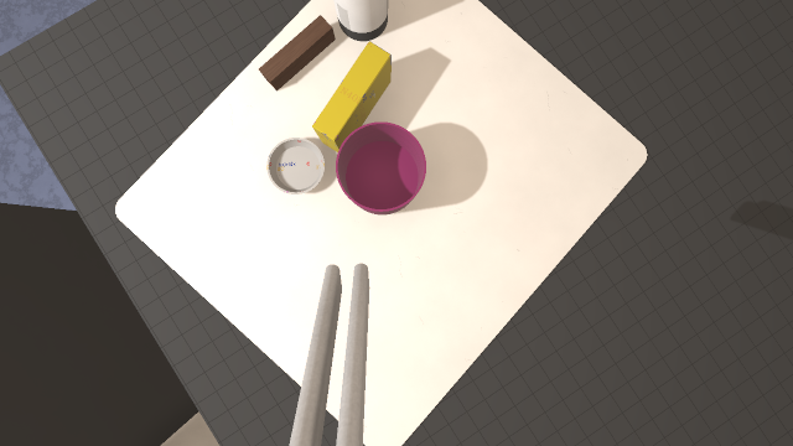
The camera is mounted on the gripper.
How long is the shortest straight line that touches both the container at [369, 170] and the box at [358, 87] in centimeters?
approximately 0.7 cm

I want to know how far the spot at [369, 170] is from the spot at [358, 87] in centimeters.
approximately 7.7 cm

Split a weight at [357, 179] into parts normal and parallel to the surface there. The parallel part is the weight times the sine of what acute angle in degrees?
approximately 0°

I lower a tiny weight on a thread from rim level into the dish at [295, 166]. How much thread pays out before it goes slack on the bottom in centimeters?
approximately 0.9 cm

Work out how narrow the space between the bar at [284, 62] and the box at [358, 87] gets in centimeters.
approximately 4.8 cm

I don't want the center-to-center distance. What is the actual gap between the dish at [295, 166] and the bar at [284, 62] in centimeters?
approximately 5.3 cm

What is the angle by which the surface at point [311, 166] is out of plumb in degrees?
approximately 90°

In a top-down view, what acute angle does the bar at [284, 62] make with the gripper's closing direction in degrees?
approximately 41°

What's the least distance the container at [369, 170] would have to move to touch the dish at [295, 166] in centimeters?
approximately 1.8 cm

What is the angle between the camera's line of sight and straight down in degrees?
approximately 3°

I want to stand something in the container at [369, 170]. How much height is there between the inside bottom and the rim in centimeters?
approximately 4.7 cm

